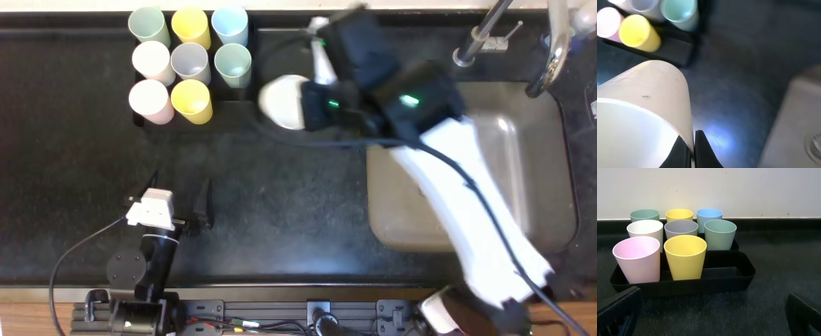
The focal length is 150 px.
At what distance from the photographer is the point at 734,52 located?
378mm

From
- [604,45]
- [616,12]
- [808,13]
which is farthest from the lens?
[604,45]

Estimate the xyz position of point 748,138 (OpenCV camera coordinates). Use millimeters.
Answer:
(91, 125, 361)

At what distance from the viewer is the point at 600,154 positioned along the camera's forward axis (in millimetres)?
95

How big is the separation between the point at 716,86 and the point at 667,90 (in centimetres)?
28.3

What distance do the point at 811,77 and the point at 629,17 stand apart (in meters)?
0.423

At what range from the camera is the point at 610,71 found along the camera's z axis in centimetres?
42.0

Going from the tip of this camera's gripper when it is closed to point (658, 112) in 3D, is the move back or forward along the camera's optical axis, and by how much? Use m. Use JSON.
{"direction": "back", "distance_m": 0.027}

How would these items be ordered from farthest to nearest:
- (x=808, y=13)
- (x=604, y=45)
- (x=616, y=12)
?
1. (x=604, y=45)
2. (x=808, y=13)
3. (x=616, y=12)

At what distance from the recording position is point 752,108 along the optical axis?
1.198 feet

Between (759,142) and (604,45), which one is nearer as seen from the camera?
(759,142)

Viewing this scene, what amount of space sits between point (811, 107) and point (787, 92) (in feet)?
0.189

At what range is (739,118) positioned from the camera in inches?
14.44

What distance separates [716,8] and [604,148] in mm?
385

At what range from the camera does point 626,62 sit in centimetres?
41.6

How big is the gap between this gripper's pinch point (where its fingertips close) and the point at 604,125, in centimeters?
6.6

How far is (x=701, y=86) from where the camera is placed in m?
0.383

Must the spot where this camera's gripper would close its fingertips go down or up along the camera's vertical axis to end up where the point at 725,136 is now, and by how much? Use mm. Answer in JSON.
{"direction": "down", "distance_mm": 94}

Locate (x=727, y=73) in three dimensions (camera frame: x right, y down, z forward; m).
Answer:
(0.045, -0.026, 0.377)

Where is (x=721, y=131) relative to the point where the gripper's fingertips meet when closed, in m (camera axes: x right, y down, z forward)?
(0.039, 0.082, 0.271)

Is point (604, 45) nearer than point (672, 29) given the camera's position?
No

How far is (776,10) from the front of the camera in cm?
37.1

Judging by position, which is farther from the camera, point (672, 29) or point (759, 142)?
point (672, 29)

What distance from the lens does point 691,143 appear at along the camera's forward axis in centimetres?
8.0

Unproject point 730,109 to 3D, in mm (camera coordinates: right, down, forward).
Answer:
(51, 62, 371)

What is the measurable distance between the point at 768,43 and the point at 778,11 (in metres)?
0.078

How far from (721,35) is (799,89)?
217mm
